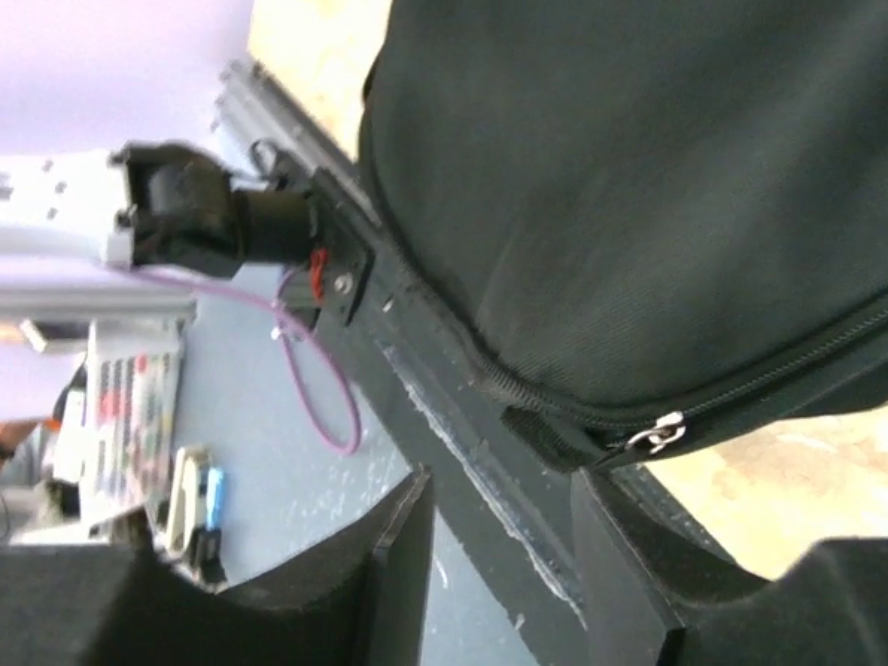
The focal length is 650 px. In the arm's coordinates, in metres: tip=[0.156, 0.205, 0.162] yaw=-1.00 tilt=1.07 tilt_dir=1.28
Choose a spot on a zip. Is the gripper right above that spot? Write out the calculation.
Zip: pixel (648, 434)
Going straight down, the gripper lands at: (635, 447)
Gap right in the image ≈ 0.005 m
Gap up in the image ≈ 0.004 m
Image right, in the arm's axes = (cos(yaw), sin(yaw)) = (cos(-1.00), sin(-1.00)) = (0.540, -0.841)
Image up, in the arm's axes = (-sin(yaw), cos(yaw)) = (0.841, 0.540)
Move = gap right × image right + gap up × image up = 0.005 × (0.540, -0.841) + 0.004 × (0.841, 0.540) = (0.006, -0.002) m
Target = tip + move = (0.156, 0.205) + (0.006, -0.002) = (0.162, 0.203) m
Length of the move = √(0.006² + (-0.002)²) = 0.006 m
Lined up (within 0.02 m)? 0.006 < 0.02, so yes
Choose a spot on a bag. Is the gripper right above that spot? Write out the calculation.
Bag: pixel (680, 297)
Going straight down, the gripper lands at: (635, 447)
Gap right in the image ≈ 0.013 m
Gap up in the image ≈ 0.040 m
Image right, in the arm's axes = (cos(yaw), sin(yaw)) = (cos(-1.00), sin(-1.00)) = (0.540, -0.841)
Image up, in the arm's axes = (-sin(yaw), cos(yaw)) = (0.841, 0.540)
Move = gap right × image right + gap up × image up = 0.013 × (0.540, -0.841) + 0.040 × (0.841, 0.540) = (0.041, 0.011) m
Target = tip + move = (0.156, 0.205) + (0.041, 0.011) = (0.197, 0.216) m
Length of the move = √(0.041² + 0.011²) = 0.042 m
Lined up (within 0.02 m)? 0.042 ≥ 0.02, so no
